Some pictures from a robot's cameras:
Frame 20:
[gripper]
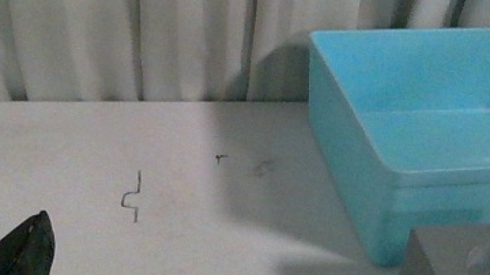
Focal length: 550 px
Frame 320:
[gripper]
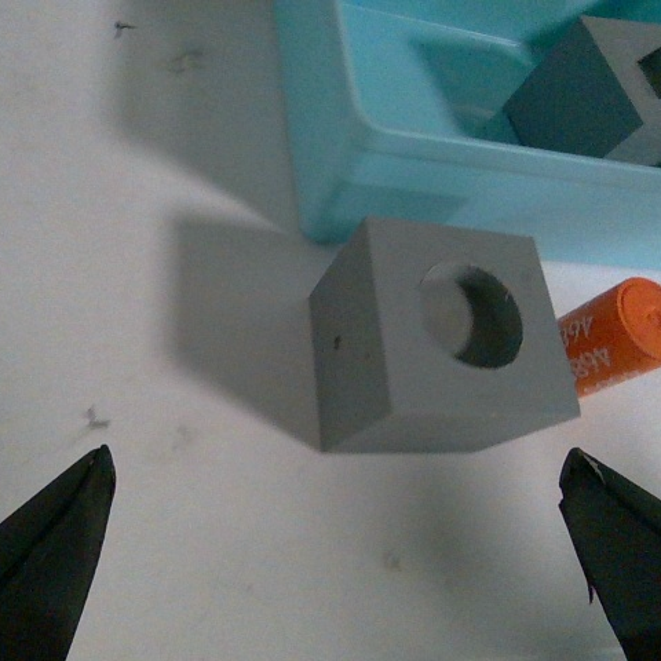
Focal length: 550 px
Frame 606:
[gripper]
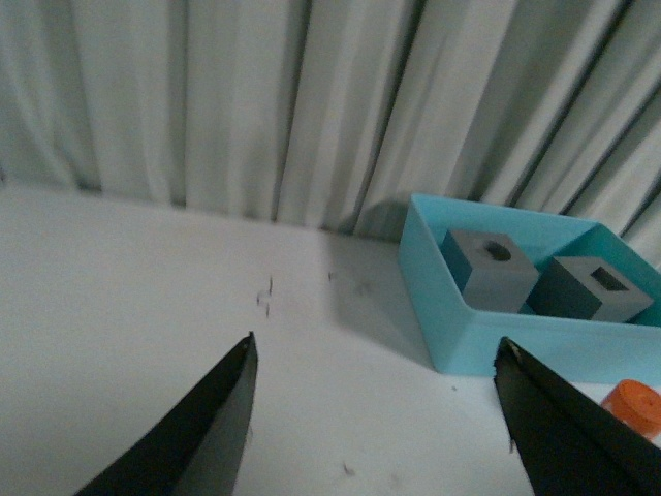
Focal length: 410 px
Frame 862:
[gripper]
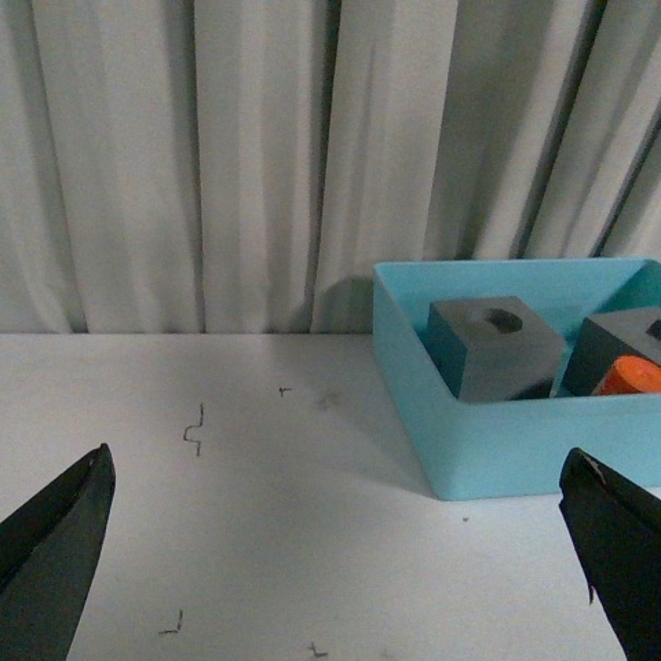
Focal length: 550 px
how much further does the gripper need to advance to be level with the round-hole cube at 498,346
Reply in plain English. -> The forward distance from the fingertips along the tool axis to the round-hole cube at 498,346 is 323 mm.
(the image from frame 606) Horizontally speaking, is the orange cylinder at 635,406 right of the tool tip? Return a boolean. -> True
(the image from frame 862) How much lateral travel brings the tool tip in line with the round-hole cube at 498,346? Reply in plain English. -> The lateral shift required before the jaws line up with the round-hole cube at 498,346 is 180 mm to the right.
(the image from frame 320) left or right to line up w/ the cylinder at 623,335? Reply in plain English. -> For alignment with the cylinder at 623,335, the direction of travel is right.
